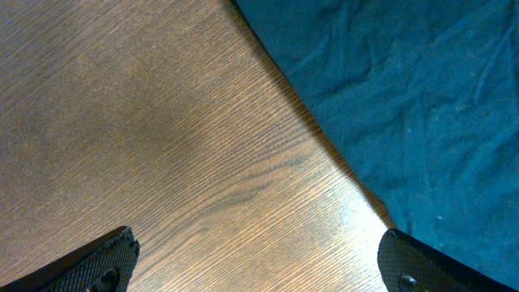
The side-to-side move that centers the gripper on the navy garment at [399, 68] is 100mm right.
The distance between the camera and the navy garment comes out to 185mm.
